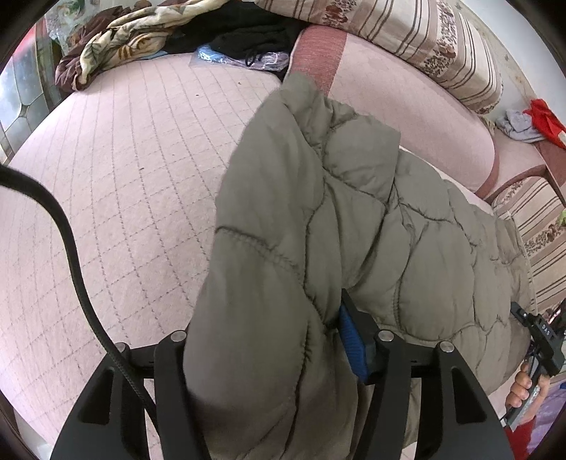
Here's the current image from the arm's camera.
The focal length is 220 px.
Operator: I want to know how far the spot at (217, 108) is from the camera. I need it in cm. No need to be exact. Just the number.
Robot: 31
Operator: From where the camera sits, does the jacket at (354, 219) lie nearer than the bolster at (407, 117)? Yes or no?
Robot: yes
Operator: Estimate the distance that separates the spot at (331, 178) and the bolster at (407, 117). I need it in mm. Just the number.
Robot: 475
